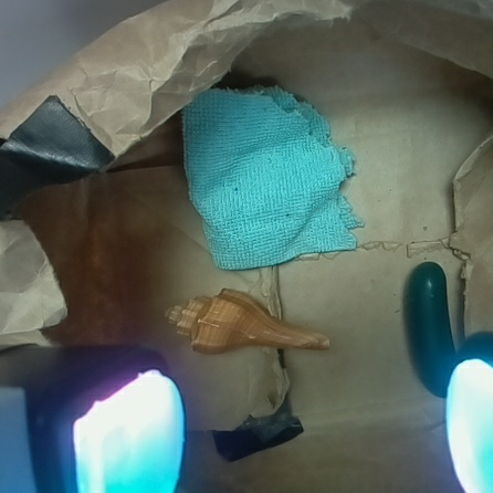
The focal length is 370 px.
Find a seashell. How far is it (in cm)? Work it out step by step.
Position in the image: (243, 324)
Opposite edges: (247, 294), (249, 346)
Size in pixels = √((249 - 247)² + (346 - 294)²) = 52 px
Real size ≈ 2.6 cm
Depth = focal length × real size / size in pixels = 370 × 2.6 / 52 = 18.5 cm
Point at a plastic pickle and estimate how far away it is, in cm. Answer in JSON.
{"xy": [428, 322], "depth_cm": 18.9}
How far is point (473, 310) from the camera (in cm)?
19.8
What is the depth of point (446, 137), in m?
0.198
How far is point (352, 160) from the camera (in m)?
0.198
